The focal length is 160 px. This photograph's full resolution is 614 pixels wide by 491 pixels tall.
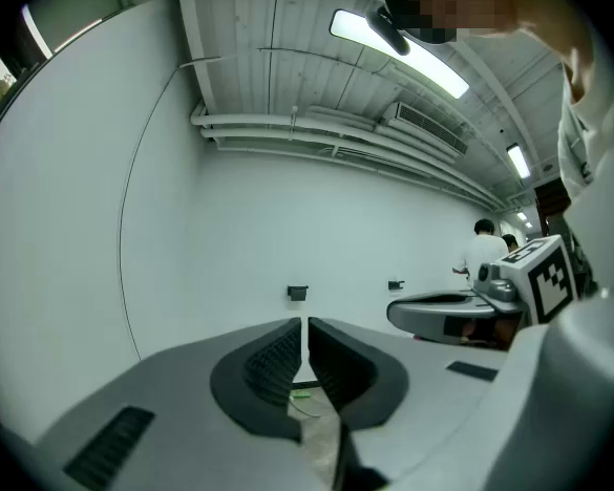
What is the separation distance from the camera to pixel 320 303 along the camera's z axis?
4.942ft

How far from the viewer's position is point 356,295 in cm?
159.2

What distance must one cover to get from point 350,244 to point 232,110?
201.8 centimetres

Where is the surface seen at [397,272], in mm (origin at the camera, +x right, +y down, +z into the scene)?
(1076, 324, 1734)

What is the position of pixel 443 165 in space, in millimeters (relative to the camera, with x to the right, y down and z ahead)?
(1808, -1046, 1565)

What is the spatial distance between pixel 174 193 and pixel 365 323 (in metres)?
2.256

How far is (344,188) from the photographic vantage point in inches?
69.57

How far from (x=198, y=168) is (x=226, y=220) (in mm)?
754

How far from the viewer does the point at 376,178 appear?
1895 millimetres

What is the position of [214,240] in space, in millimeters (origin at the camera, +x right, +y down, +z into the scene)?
(-894, -42, 1399)

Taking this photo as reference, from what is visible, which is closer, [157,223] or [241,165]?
[157,223]

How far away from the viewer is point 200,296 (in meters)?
1.292

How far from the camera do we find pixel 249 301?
138.1 cm

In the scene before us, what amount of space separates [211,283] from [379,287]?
5.710 ft

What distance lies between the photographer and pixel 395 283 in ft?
5.532

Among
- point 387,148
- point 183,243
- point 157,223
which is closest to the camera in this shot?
point 157,223

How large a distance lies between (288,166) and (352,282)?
1.469 metres

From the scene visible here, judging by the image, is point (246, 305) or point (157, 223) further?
point (246, 305)

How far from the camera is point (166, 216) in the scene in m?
1.013

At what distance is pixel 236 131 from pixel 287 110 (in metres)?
0.615

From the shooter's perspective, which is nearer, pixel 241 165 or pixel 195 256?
pixel 195 256

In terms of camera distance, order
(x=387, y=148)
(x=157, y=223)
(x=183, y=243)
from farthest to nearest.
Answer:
(x=387, y=148) > (x=183, y=243) > (x=157, y=223)

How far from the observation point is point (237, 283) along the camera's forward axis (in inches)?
54.53
